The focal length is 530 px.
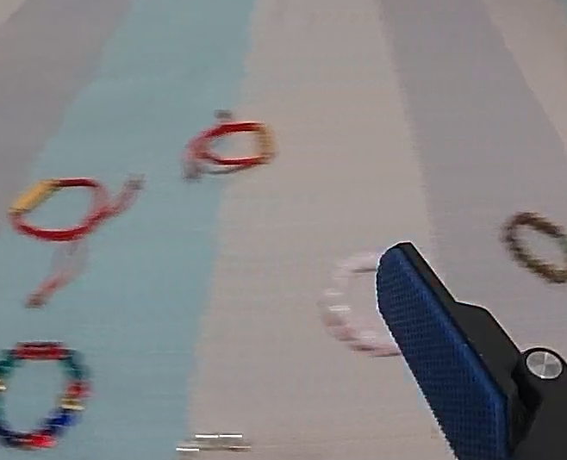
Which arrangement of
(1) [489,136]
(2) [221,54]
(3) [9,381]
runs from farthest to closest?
(2) [221,54] > (1) [489,136] > (3) [9,381]

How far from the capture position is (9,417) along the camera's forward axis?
0.259 m

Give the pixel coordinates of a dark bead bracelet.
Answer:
[544, 245]

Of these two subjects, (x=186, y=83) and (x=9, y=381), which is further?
(x=186, y=83)

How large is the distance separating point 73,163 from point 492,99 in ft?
1.255

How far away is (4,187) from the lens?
0.359 m

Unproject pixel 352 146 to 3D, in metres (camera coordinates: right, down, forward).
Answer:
(0.056, -0.064, 0.420)

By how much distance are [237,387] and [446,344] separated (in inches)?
8.40

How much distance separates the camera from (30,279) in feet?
1.028

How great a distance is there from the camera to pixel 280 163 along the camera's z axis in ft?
1.319

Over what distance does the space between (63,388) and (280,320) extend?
0.131 meters

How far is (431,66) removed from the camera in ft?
1.654

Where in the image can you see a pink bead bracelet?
(354,306)

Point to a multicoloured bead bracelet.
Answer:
(35, 396)

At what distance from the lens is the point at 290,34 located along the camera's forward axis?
0.530 meters

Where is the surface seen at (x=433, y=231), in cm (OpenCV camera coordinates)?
(10.6, 0.5, 36.7)

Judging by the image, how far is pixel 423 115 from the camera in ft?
1.484

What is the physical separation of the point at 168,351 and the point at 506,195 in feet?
0.890

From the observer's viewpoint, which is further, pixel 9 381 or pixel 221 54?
pixel 221 54

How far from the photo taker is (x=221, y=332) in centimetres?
30.9
